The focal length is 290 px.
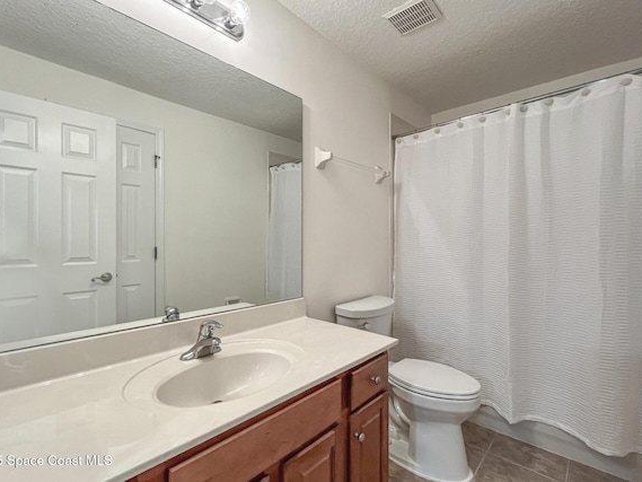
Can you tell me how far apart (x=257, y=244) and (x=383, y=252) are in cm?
106

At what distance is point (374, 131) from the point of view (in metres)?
1.96

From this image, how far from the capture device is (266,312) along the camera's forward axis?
4.19ft

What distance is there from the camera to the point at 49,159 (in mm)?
811

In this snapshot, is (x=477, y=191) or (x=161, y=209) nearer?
(x=161, y=209)

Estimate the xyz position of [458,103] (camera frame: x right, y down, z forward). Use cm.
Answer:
(117, -117, 242)

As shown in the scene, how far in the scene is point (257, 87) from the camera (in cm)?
129

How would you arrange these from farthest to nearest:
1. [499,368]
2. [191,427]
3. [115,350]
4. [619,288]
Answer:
[499,368], [619,288], [115,350], [191,427]

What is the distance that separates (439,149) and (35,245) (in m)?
2.07

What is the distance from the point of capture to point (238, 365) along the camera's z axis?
100cm

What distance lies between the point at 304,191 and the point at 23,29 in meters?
1.06

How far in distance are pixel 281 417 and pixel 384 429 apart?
594 mm

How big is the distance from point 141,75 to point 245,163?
0.46m

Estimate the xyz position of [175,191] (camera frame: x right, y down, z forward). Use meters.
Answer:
(-0.54, -0.18, 1.06)

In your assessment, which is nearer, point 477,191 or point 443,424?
point 443,424

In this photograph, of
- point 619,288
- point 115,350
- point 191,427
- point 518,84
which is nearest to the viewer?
point 191,427

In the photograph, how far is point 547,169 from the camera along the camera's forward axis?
5.14 feet

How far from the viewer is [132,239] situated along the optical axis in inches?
37.9

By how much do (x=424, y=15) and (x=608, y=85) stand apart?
3.12 feet

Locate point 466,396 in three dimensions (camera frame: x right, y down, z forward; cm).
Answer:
(68, 72, 132)

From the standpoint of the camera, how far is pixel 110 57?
920 millimetres

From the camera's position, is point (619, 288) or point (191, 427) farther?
point (619, 288)

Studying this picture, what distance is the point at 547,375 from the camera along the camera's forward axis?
1.55 meters
